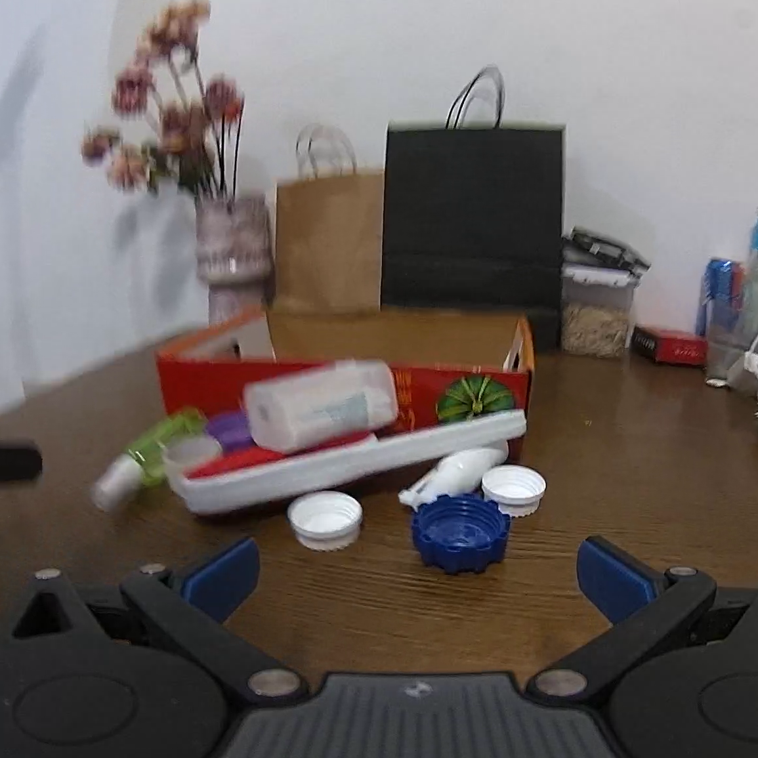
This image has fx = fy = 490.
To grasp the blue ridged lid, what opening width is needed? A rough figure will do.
0.05 metres.

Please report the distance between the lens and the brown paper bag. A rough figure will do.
0.71 metres.

